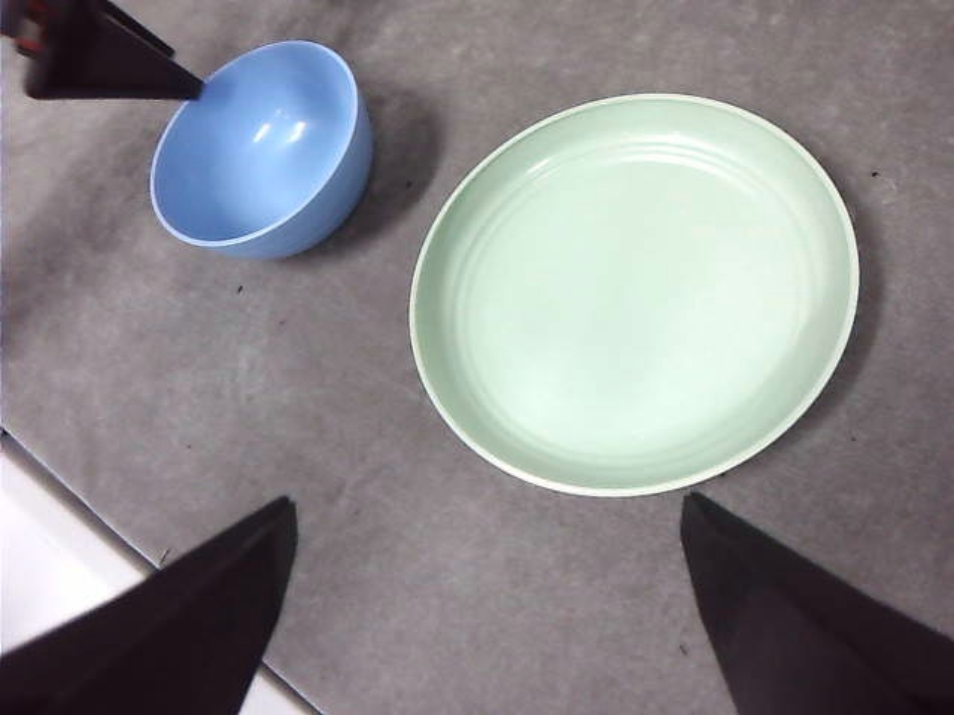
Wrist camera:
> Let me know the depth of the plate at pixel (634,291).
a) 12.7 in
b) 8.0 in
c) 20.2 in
a
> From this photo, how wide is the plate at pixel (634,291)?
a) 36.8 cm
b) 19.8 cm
b
